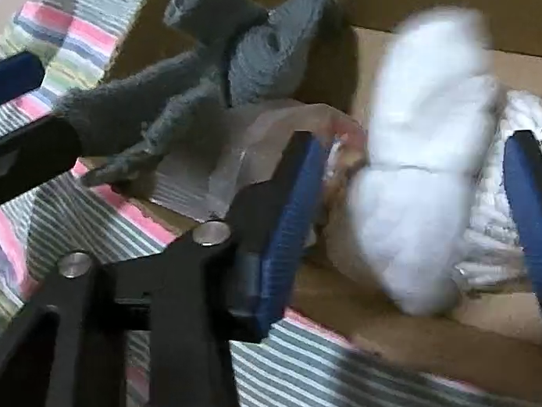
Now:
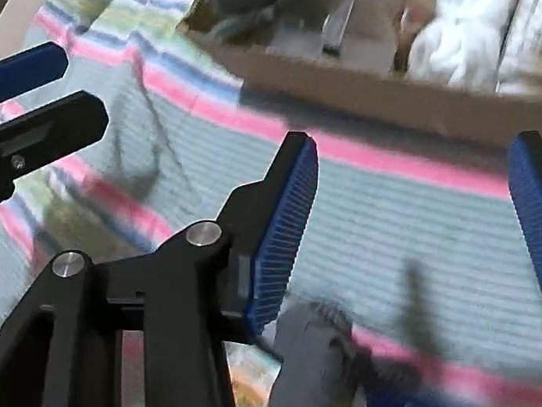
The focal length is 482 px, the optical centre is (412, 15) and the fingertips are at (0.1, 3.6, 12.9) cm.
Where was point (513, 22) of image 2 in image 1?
[485, 170]
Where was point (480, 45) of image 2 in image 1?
[434, 211]
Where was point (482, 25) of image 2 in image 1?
[438, 178]
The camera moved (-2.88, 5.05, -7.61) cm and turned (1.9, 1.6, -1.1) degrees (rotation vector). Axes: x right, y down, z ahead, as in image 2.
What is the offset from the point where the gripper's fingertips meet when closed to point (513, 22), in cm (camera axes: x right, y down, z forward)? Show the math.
In image 1: (485, 170)
Lens distortion: small
With the camera's turn undone = (485, 170) rotated by (-1.9, -1.6, 1.1) degrees = (469, 188)
Disparity in y = 188 − 22 = 166 px
Pixels from centre = 188 − 15 = 173 px
Depth = (focal length × move down − pixels from centre × move ahead) ÷ disparity = (482 × 5.05 − 173 × (-7.61)) ÷ 166 = (2434.1 − (-1316.53)) ÷ 166 = 3750.63 ÷ 166 = 22.6 cm
Right of the camera = (x − centre x) × depth ÷ focal length = (513 − 412) × 22.6 ÷ 482 = 4.7 cm
Down from the camera = (y − centre y) × depth ÷ focal length = (22 − 15) × 22.6 ÷ 482 = 0.3 cm
From the fingertips = (right, down, depth) − fingertips = (4.7, 0.3, 22.6) − (0.1, 3.6, 12.9) = (4.6, -3.3, 9.7) cm
Between the fingers? no
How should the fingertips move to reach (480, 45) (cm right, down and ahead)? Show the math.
In image 1: (434, 211)
Lens distortion: large, but it mostly cancels out here
With the camera's turn undone = (434, 211) rotated by (-1.9, -1.6, 1.1) degrees = (417, 230)
Disparity in y = 230 − 45 = 185 px
Pixels from centre = 230 − 15 = 215 px
Depth = (focal length × move down − pixels from centre × move ahead) ÷ disparity = (482 × 5.05 − 215 × (-7.61)) ÷ 185 = (2434.1 − (-1636.15)) ÷ 185 = 4070.25 ÷ 185 = 22.0 cm
Right of the camera = (x − centre x) × depth ÷ focal length = (480 − 412) × 22.0 ÷ 482 = 3.1 cm
Down from the camera = (y − centre y) × depth ÷ focal length = (45 − 15) × 22.0 ÷ 482 = 1.4 cm
From the fingertips = (right, down, depth) − fingertips = (3.1, 1.4, 22.0) − (0.1, 3.6, 12.9) = (3.0, -2.2, 9.1) cm
Between the fingers? no
